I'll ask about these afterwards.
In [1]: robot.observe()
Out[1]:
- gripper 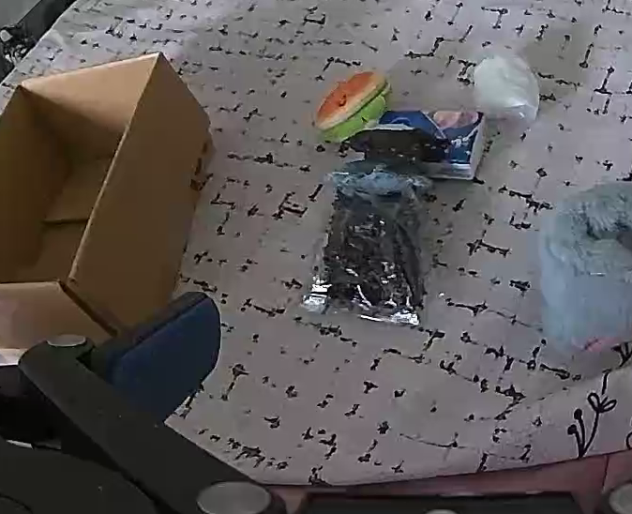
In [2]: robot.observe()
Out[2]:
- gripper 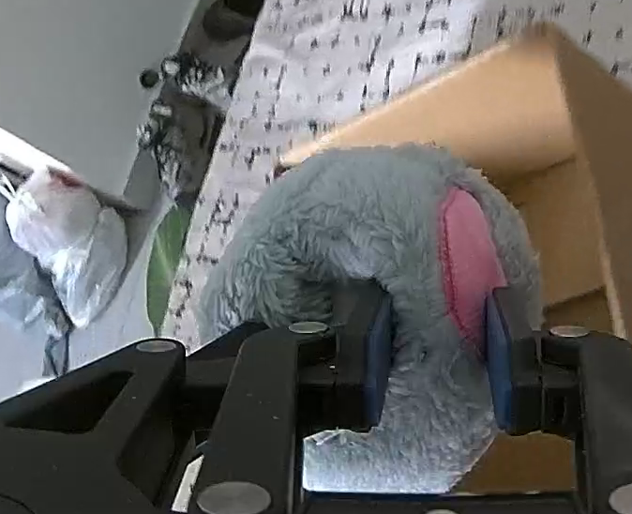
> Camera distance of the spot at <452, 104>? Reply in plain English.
The range from the camera to the spot at <452, 104> is 0.281 m.
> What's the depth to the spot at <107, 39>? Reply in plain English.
Seen from the camera, the spot at <107, 39> lies at a depth of 1.414 m.
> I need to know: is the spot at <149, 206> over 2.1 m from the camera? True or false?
False.
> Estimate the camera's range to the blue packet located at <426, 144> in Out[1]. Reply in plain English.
The distance from the camera to the blue packet located at <426, 144> in Out[1] is 0.406 m.
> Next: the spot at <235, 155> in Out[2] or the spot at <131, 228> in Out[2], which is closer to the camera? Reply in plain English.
For the spot at <235, 155> in Out[2] versus the spot at <131, 228> in Out[2], closer to the camera is the spot at <235, 155> in Out[2].
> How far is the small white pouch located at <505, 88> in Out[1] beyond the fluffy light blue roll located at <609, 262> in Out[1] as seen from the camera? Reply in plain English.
The distance from the camera to the small white pouch located at <505, 88> in Out[1] minus the distance to the fluffy light blue roll located at <609, 262> in Out[1] comes out to 0.116 m.
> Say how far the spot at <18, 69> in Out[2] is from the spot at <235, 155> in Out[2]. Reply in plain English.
The distance from the spot at <18, 69> in Out[2] to the spot at <235, 155> in Out[2] is 0.994 m.
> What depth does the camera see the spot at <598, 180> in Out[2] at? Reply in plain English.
The spot at <598, 180> in Out[2] sits 0.207 m from the camera.
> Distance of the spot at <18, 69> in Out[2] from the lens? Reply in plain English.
The range from the camera to the spot at <18, 69> in Out[2] is 1.286 m.
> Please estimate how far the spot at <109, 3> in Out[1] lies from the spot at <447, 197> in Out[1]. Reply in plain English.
The Euclidean distance from the spot at <109, 3> in Out[1] to the spot at <447, 197> in Out[1] measures 0.500 m.
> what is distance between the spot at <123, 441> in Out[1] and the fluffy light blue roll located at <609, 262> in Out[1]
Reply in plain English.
The real-world distance between the spot at <123, 441> in Out[1] and the fluffy light blue roll located at <609, 262> in Out[1] is approximately 0.295 m.
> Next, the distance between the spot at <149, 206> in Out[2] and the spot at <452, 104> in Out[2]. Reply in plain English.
distance from the spot at <149, 206> in Out[2] to the spot at <452, 104> in Out[2] is roughly 1.269 m
